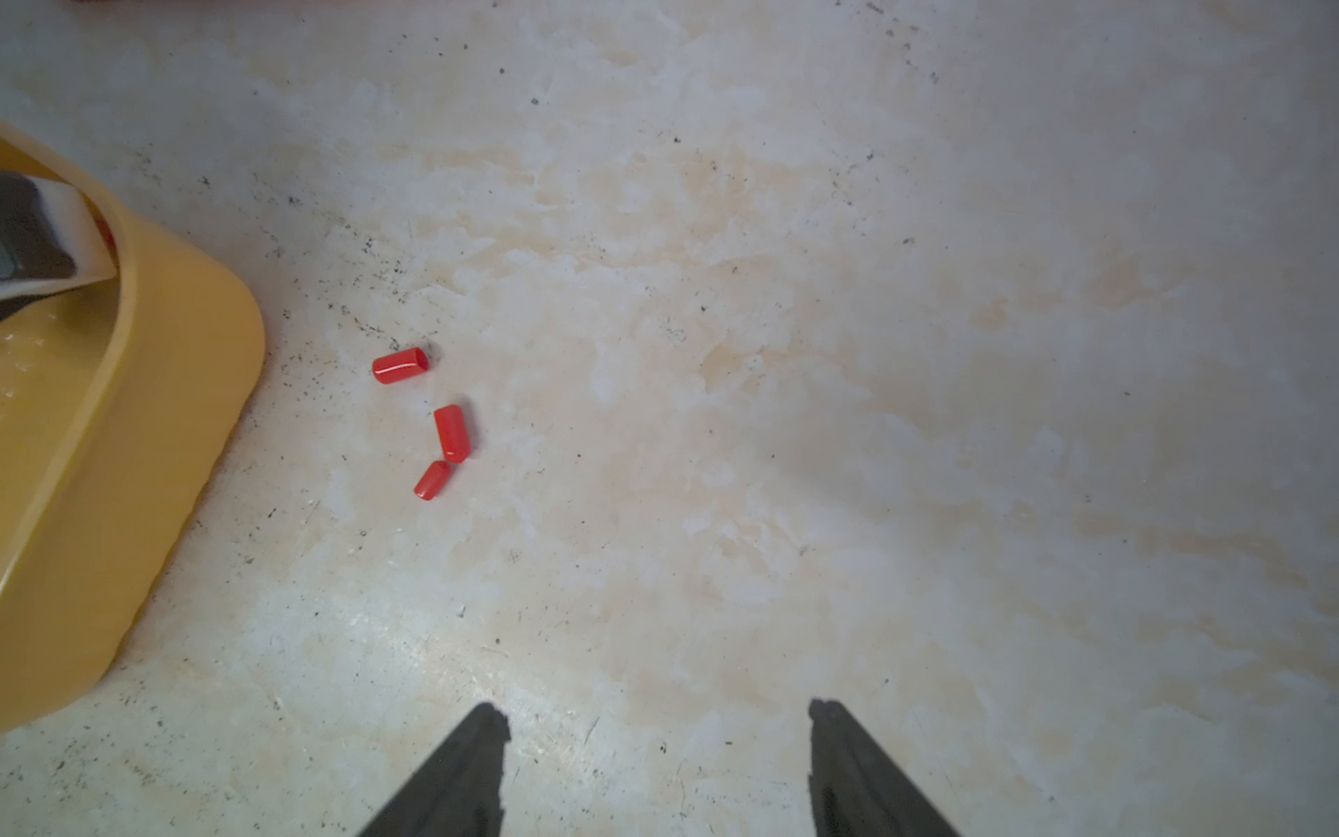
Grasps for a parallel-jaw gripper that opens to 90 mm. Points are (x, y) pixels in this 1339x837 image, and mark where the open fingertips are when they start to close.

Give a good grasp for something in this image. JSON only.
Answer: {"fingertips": [[399, 333], [414, 403]]}

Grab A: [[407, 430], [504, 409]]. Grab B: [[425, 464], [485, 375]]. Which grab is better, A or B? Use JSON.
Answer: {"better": "A", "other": "blocked"}

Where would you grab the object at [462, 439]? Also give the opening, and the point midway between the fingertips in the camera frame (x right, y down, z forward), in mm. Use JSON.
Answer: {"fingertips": [[427, 445], [491, 424]], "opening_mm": 33, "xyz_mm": [-94, -2, 218]}

